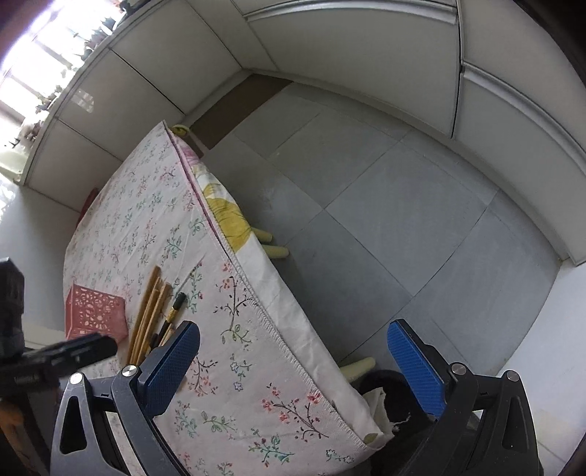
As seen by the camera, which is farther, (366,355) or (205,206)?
(366,355)

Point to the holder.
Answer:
(95, 310)

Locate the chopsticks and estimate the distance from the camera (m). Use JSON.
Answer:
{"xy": [149, 315], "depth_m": 0.237}

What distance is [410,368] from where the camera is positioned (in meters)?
0.080

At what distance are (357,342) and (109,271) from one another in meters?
0.528

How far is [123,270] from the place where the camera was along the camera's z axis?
0.306 metres

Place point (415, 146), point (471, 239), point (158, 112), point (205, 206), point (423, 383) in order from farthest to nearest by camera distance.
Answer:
point (158, 112) > point (415, 146) > point (471, 239) > point (205, 206) > point (423, 383)

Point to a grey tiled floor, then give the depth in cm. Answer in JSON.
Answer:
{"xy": [384, 219], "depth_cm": 47.2}

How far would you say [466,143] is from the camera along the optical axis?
333 mm

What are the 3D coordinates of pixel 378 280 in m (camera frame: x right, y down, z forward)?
(0.176, 0.048, 0.446)

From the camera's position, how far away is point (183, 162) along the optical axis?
30.8cm

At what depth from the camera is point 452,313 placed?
1.197 feet

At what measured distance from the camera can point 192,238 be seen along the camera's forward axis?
0.236 m

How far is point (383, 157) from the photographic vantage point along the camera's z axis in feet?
1.677

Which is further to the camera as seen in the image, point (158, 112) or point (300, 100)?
point (158, 112)

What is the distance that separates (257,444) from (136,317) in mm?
234

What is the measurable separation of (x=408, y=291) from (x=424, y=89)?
1.423 ft

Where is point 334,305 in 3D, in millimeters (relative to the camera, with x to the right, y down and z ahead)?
(87, 102, 470)

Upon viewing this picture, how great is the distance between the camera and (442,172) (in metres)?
0.437

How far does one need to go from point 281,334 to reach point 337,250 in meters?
0.358
